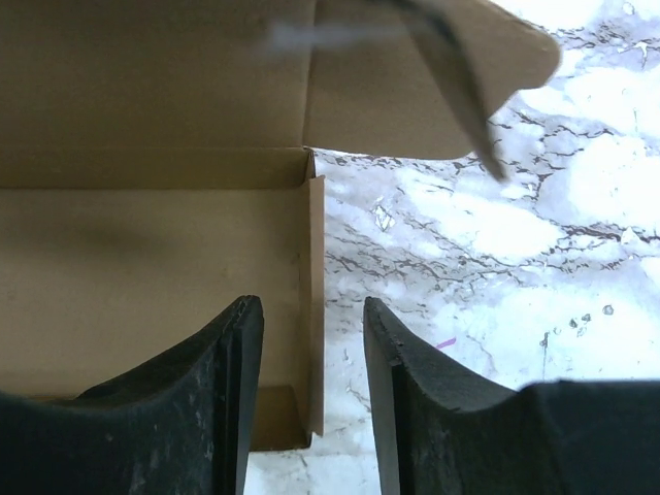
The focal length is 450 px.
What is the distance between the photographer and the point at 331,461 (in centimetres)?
20.5

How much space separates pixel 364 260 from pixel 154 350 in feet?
0.332

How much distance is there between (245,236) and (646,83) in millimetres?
205

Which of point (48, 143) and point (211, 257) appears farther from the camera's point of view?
point (211, 257)

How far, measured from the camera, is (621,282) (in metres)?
0.218

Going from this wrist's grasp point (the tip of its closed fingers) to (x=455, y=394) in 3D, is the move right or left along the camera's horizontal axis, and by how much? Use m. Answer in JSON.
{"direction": "right", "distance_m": 0.026}

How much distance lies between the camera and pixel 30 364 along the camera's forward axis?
0.623ft

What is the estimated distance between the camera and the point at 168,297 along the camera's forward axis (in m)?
0.195

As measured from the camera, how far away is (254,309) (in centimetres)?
13.7

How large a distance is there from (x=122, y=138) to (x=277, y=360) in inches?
4.41

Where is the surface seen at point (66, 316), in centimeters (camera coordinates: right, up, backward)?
(-11.4, -3.0, -19.1)

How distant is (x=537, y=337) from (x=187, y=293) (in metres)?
0.165

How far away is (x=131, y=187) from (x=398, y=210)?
0.385 ft

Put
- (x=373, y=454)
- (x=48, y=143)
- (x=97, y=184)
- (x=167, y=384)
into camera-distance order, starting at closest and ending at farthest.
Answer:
(x=167, y=384) < (x=48, y=143) < (x=97, y=184) < (x=373, y=454)

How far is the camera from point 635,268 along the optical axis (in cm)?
21.8

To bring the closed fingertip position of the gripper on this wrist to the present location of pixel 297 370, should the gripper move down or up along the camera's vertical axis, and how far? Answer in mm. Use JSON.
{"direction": "down", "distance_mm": 36}

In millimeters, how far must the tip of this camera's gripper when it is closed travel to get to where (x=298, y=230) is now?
58

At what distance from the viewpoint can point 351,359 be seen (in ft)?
0.671

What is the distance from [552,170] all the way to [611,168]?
30mm

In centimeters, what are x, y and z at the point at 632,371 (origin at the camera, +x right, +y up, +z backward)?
(15.0, -6.2, -22.0)

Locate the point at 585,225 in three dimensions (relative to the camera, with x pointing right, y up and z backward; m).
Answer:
(0.123, 0.011, -0.215)

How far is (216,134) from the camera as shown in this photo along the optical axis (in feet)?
0.464

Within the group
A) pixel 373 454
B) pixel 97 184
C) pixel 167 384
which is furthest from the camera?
pixel 373 454

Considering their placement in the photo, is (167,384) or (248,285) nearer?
(167,384)

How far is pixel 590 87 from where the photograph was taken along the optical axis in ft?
0.697

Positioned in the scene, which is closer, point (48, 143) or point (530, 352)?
point (48, 143)

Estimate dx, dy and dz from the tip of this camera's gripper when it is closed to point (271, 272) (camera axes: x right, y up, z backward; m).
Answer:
(-0.020, 0.009, -0.050)
